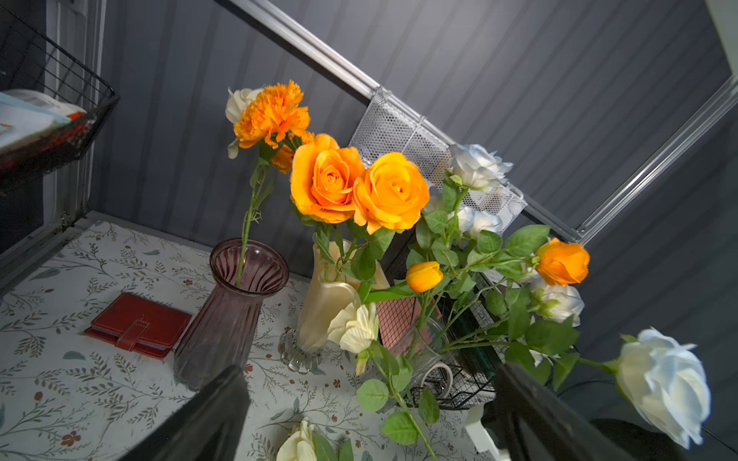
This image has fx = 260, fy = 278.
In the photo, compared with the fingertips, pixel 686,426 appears lower.
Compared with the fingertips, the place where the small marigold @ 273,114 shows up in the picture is higher.
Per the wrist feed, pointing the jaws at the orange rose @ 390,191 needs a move up.
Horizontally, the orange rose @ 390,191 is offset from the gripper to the right.
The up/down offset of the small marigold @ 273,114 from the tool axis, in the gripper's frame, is 71 millimetres up.
